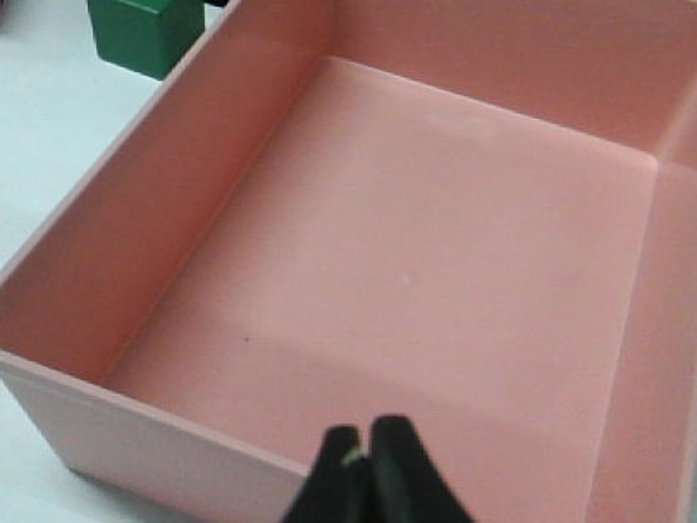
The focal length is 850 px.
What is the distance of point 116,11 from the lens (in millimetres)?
480

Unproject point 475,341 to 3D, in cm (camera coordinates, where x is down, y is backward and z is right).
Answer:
(3.9, -40.7, 6.1)

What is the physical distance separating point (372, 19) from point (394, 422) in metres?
0.419

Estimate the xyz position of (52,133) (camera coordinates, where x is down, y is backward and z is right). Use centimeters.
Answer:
(-7.1, -47.1, -16.3)

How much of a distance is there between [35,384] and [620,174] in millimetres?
342

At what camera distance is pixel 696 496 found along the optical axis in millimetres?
374

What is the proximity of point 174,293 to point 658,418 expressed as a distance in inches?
8.81

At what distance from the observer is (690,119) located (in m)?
0.453

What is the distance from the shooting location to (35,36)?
518 millimetres

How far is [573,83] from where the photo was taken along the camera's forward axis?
48.2 cm

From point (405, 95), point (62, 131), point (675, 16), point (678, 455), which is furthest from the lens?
point (405, 95)

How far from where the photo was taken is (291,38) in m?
0.468

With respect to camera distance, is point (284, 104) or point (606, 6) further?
point (284, 104)

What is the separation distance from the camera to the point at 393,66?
518 mm

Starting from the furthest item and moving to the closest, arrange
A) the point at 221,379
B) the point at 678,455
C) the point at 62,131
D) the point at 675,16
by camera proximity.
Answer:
the point at 62,131 > the point at 675,16 > the point at 221,379 > the point at 678,455

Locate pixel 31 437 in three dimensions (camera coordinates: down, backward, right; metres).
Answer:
(0.074, -0.362, -0.133)

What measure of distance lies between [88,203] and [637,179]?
0.310m

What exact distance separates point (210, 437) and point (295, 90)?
11.17 inches

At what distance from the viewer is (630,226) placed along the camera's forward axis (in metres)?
0.461

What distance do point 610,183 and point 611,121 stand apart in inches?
1.53

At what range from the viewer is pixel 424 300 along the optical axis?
0.420 meters

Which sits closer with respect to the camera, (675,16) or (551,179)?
(675,16)

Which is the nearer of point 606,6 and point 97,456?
point 97,456
